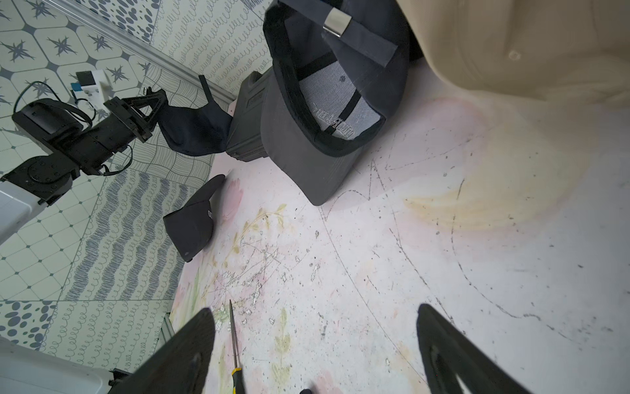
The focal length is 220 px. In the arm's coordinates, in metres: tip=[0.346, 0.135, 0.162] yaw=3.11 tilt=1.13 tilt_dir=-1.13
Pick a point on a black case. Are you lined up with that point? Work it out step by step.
Black case: at (246, 148)
Going straight down, the gripper lands at: (432, 317)
Error right in the image ≈ -0.283 m
Error up in the image ≈ 0.285 m
Image right, in the arm's axes = (cos(yaw), sin(yaw)) = (cos(3.11), sin(3.11)) = (-1.000, 0.032)
Image up, in the arm's axes = (-sin(yaw), cos(yaw)) = (-0.032, -1.000)
Move = error right × image right + error up × image up = -0.283 × (-1.000, 0.032) + 0.285 × (-0.032, -1.000) = (0.274, -0.294) m
New position = tip + move = (0.346, 0.135) + (0.274, -0.294) = (0.620, -0.159) m
Distance to move = √(0.274² + (-0.294)²) = 0.402 m
Lined up (within 0.02 m)? 0.402 ≥ 0.02, so no
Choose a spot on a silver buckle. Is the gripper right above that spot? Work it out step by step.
Silver buckle: at (338, 19)
Going straight down, the gripper lands at: (432, 317)
Error right in the image ≈ 0.014 m (measured parallel to the ground, though from here the point appears left of the landing spot)
Error up in the image ≈ 0.216 m
Image right, in the arm's axes = (cos(yaw), sin(yaw)) = (cos(3.11), sin(3.11)) = (-1.000, 0.032)
Image up, in the arm's axes = (-sin(yaw), cos(yaw)) = (-0.032, -1.000)
Move = error right × image right + error up × image up = 0.014 × (-1.000, 0.032) + 0.216 × (-0.032, -1.000) = (-0.021, -0.216) m
New position = tip + move = (0.346, 0.135) + (-0.021, -0.216) = (0.325, -0.081) m
Distance to move = √((-0.021)² + (-0.216)²) = 0.217 m
Lined up (within 0.02 m)? 0.217 ≥ 0.02, so no
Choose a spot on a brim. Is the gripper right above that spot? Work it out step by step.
Brim: at (318, 171)
Going straight down, the gripper lands at: (432, 317)
Error right in the image ≈ -0.106 m
Error up in the image ≈ 0.170 m
Image right, in the arm's axes = (cos(yaw), sin(yaw)) = (cos(3.11), sin(3.11)) = (-1.000, 0.032)
Image up, in the arm's axes = (-sin(yaw), cos(yaw)) = (-0.032, -1.000)
Move = error right × image right + error up × image up = -0.106 × (-1.000, 0.032) + 0.170 × (-0.032, -1.000) = (0.101, -0.173) m
New position = tip + move = (0.346, 0.135) + (0.101, -0.173) = (0.447, -0.038) m
Distance to move = √(0.101² + (-0.173)²) = 0.200 m
Lined up (within 0.02 m)? 0.200 ≥ 0.02, so no
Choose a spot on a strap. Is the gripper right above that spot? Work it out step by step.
Strap: at (355, 36)
Going straight down, the gripper lands at: (432, 317)
Error right in the image ≈ 0.023 m (measured parallel to the ground, though from here the point appears left of the landing spot)
Error up in the image ≈ 0.200 m
Image right, in the arm's axes = (cos(yaw), sin(yaw)) = (cos(3.11), sin(3.11)) = (-1.000, 0.032)
Image up, in the arm's axes = (-sin(yaw), cos(yaw)) = (-0.032, -1.000)
Move = error right × image right + error up × image up = 0.023 × (-1.000, 0.032) + 0.200 × (-0.032, -1.000) = (-0.029, -0.199) m
New position = tip + move = (0.346, 0.135) + (-0.029, -0.199) = (0.317, -0.064) m
Distance to move = √((-0.029)² + (-0.199)²) = 0.201 m
Lined up (within 0.02 m)? 0.201 ≥ 0.02, so no
